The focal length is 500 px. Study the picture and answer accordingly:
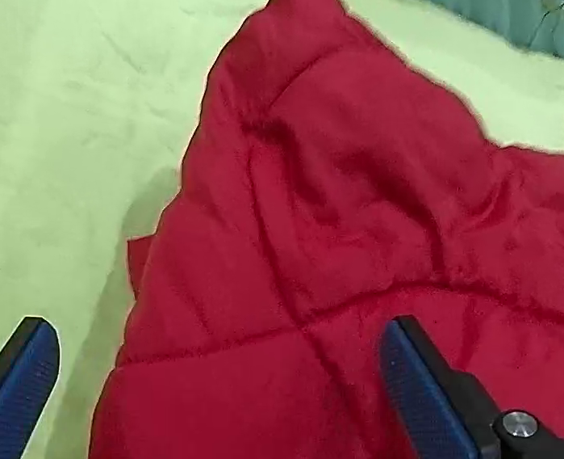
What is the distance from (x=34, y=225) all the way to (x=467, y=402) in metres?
0.233

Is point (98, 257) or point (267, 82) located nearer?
point (267, 82)

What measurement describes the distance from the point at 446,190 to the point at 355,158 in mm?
45

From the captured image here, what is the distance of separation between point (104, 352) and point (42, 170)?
0.121 metres

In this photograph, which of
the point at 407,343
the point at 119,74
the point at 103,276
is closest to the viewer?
the point at 407,343

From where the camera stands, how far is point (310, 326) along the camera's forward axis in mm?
159

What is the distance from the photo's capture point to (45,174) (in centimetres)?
26.7

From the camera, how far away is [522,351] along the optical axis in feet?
0.566

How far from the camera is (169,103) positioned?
1.108ft

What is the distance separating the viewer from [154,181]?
29.2 cm

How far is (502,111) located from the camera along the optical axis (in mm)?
457

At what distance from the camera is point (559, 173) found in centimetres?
26.7

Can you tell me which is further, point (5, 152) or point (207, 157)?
point (5, 152)

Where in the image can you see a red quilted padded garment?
(405,308)

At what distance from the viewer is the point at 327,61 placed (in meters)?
0.195

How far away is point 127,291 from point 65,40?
0.219 metres

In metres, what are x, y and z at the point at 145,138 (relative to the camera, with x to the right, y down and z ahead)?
(-0.088, -0.059, 0.310)

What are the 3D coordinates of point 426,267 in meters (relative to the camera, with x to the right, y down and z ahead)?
(0.055, 0.015, 0.183)
